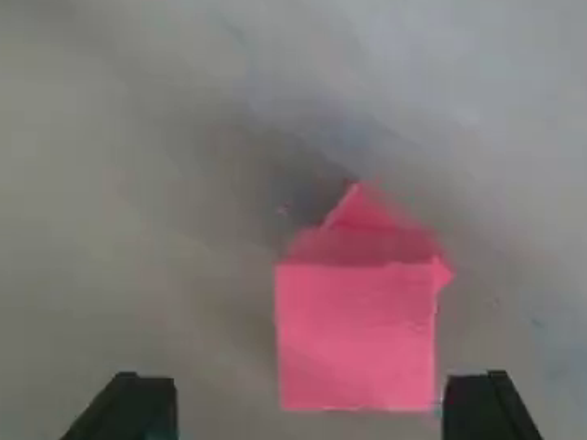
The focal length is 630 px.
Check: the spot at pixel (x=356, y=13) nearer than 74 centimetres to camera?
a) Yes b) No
a
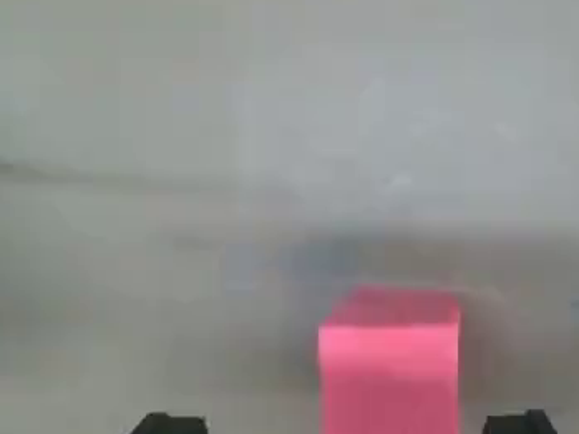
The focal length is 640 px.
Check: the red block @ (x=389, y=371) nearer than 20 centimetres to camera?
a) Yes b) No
b
